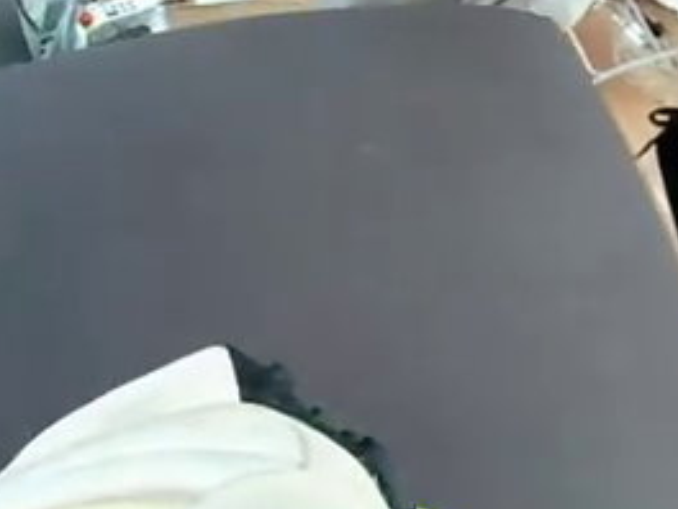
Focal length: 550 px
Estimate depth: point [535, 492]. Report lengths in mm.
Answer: Depth: 369 millimeters.
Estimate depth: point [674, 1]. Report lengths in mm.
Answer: Depth: 1358 millimeters.
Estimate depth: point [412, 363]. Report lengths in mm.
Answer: Depth: 388 millimeters.
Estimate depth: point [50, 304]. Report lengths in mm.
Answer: Depth: 347 millimeters.
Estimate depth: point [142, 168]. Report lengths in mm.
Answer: Depth: 400 millimeters.
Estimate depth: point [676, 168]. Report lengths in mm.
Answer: Depth: 985 millimeters.
